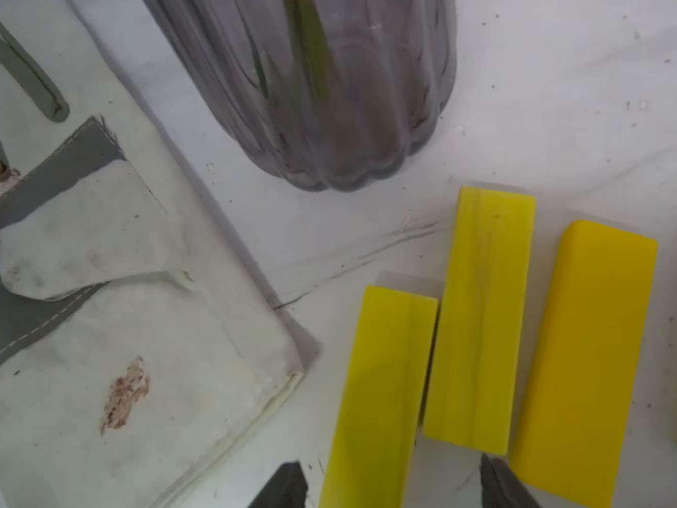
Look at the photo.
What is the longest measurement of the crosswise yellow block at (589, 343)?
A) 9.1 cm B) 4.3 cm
A
